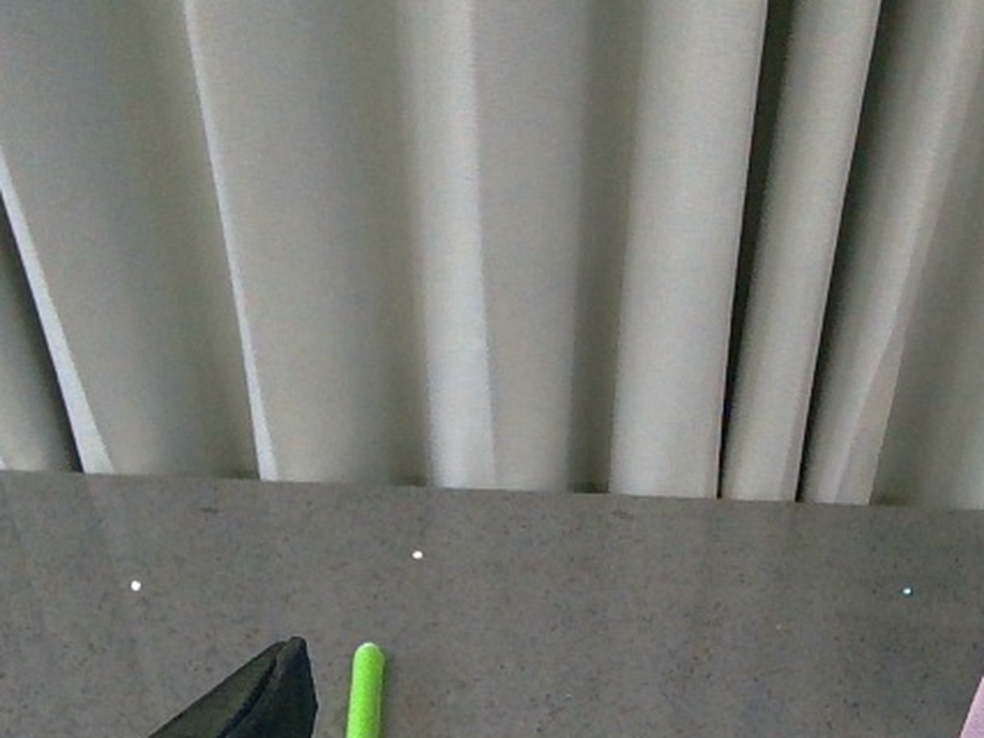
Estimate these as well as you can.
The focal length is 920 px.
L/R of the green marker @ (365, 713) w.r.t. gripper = Left
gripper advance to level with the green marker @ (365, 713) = 26.1 centimetres
